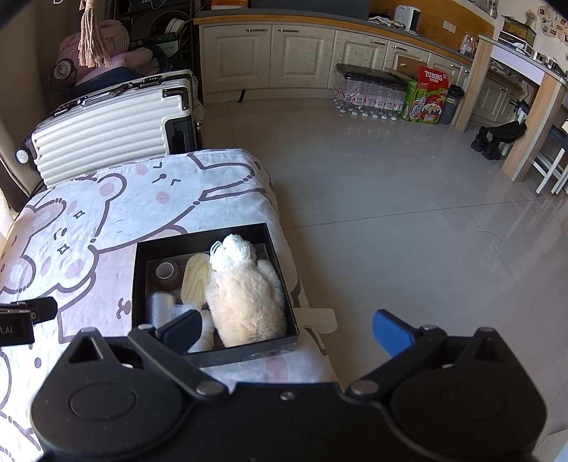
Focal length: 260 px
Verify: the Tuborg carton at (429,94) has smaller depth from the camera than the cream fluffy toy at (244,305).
no
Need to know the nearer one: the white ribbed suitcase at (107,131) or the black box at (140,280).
the black box
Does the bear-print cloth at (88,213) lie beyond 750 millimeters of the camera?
no
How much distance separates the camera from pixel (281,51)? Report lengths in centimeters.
Somewhere near 113.2 centimeters.
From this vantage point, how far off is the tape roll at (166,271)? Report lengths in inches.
14.9 inches, roughly.
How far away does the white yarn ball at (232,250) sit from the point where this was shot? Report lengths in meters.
0.363 meters.
